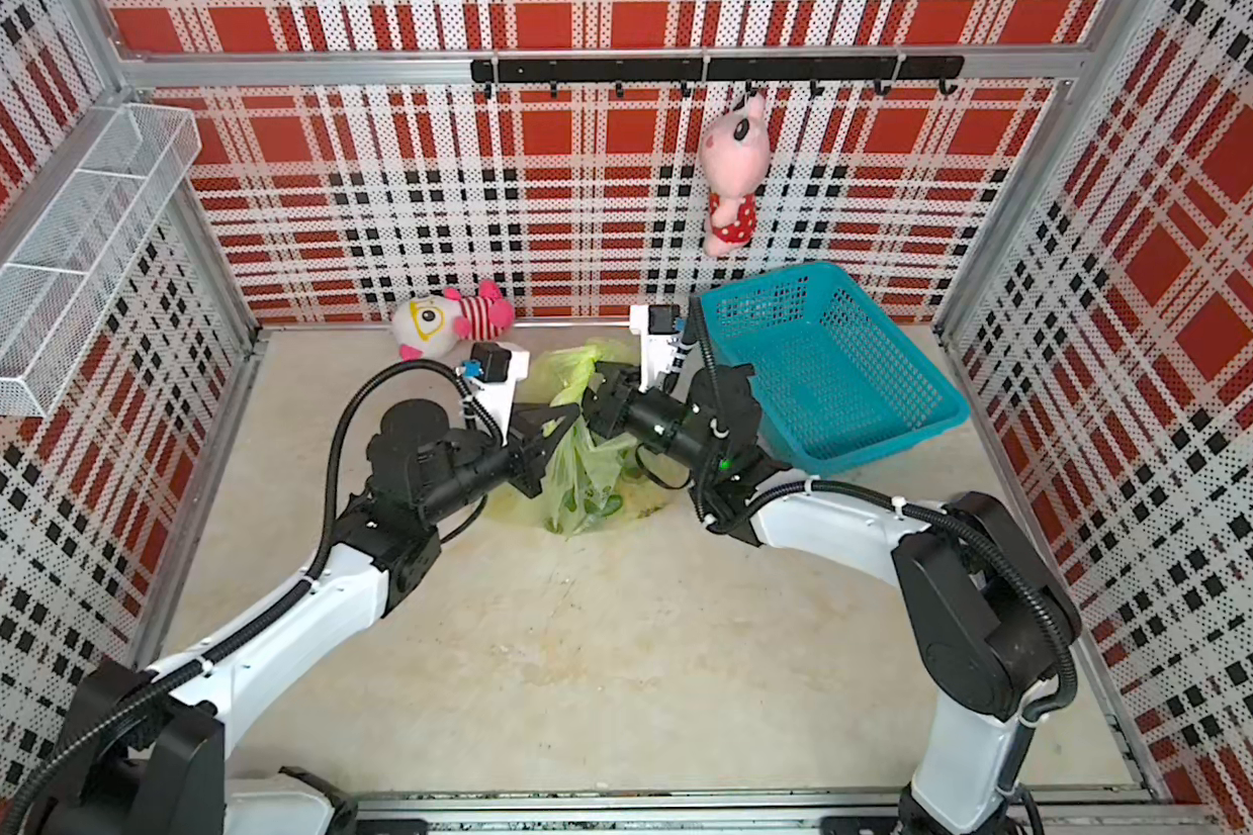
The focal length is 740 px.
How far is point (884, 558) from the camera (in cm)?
55.0
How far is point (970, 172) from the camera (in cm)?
105.4
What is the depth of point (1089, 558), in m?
0.953
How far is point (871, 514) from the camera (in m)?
0.576
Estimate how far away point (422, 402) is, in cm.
63.3
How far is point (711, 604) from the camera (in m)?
0.932
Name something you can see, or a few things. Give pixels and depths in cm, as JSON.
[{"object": "black hook rail", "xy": [878, 71], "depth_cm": 89.4}, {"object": "pink striped plush toy", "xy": [481, 318], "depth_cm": 116.6}, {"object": "white wire mesh shelf", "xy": [13, 355], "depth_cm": 69.5}, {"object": "pink hanging plush toy", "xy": [732, 149], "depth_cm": 92.1}]
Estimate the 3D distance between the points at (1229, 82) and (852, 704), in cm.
76.1
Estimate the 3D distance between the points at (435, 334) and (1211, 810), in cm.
108.9
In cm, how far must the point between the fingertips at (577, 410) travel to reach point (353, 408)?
22.3
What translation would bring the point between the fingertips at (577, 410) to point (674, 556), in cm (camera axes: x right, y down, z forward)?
12.9, 19.4, 20.2
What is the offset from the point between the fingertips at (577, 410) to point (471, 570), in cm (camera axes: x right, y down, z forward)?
-13.5, 21.1, 19.7
